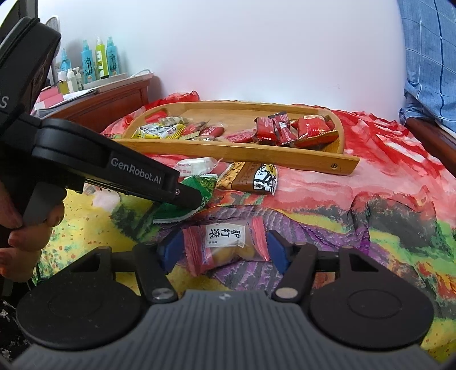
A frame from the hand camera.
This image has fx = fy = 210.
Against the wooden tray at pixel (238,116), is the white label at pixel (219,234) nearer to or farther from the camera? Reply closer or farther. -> closer
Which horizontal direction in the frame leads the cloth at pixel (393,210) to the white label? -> left
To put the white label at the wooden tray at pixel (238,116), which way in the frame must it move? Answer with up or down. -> up
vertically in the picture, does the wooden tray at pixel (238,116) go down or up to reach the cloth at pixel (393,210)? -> down
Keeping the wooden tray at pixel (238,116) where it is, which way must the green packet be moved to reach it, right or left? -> right
